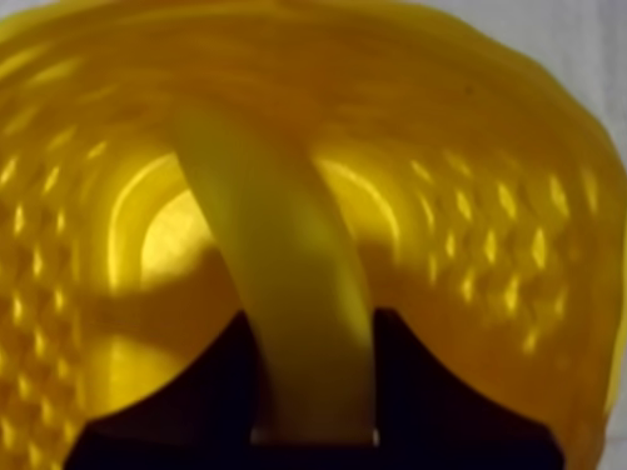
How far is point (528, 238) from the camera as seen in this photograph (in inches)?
5.37

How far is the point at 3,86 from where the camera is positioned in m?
0.093

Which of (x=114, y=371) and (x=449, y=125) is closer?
(x=449, y=125)

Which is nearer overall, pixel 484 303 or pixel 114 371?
pixel 484 303

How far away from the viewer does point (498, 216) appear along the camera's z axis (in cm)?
14.8

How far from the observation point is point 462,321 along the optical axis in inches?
6.64

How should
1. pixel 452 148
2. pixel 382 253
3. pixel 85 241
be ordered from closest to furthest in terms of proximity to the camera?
pixel 452 148, pixel 85 241, pixel 382 253

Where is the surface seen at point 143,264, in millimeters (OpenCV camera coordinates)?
(-68, 12, 187)

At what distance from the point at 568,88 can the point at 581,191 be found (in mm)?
124

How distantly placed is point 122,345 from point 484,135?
0.157 metres

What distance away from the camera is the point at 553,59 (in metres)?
0.203

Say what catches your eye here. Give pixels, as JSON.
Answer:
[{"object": "banana", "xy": [288, 238]}]

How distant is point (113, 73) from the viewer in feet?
0.368

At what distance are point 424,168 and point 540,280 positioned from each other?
5.9 cm

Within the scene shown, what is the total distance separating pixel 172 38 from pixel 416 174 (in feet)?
0.343

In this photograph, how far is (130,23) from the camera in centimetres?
9.1

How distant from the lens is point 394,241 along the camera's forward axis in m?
0.194

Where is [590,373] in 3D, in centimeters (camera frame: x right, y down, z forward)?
(7.3, 3.7, 11.0)
